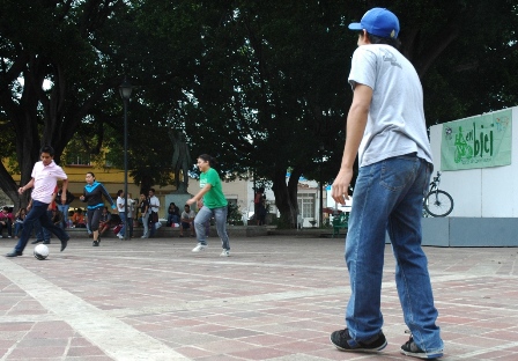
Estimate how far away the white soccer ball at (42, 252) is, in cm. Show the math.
Edges: (41, 243), (41, 260)
Physical size ≈ 24.5 cm
Apparent size = 260 - 243 = 17 px
Focal length ≈ 790 px
Distance from the camera = focal length · physical size / apparent size = 790 · 24.5 / 17 = 1138.5 cm
